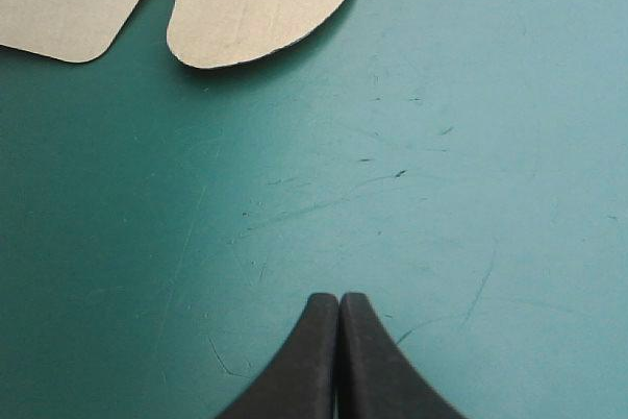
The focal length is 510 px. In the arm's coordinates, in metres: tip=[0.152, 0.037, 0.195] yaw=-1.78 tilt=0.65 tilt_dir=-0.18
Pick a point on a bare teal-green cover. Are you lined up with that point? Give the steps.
Bare teal-green cover: at (470, 176)
Spot straight below the gripper: (337, 338)
Gap right in the picture ≈ 0.063 m
Gap up in the picture ≈ 0.078 m
Picture right, in the arm's axes = (cos(yaw), sin(yaw)) = (cos(-1.78), sin(-1.78)) = (-0.208, -0.978)
Picture up, in the arm's axes = (-sin(yaw), cos(yaw)) = (0.978, -0.208)
Move = gap right × picture right + gap up × picture up = 0.063 × (-0.208, -0.978) + 0.078 × (0.978, -0.208) = (0.063, -0.078) m
Target = tip + move = (0.152, 0.037) + (0.063, -0.078) = (0.215, -0.041) m
Distance to move = √(0.063² + (-0.078)²) = 0.100 m
Lined up (within 0.02 m)? 0.100 ≥ 0.02, so no
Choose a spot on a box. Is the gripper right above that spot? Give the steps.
Box: at (251, 10)
Spot straight below the gripper: (337, 338)
Gap right in the picture ≈ -0.048 m
Gap up in the picture ≈ 0.165 m
Picture right, in the arm's axes = (cos(yaw), sin(yaw)) = (cos(-1.78), sin(-1.78)) = (-0.208, -0.978)
Picture up, in the arm's axes = (-sin(yaw), cos(yaw)) = (0.978, -0.208)
Move = gap right × picture right + gap up × picture up = -0.048 × (-0.208, -0.978) + 0.165 × (0.978, -0.208) = (0.171, 0.013) m
Target = tip + move = (0.152, 0.037) + (0.171, 0.013) = (0.323, 0.050) m
Distance to move = √(0.171² + 0.013²) = 0.171 m
Lined up (within 0.02 m)? 0.171 ≥ 0.02, so no
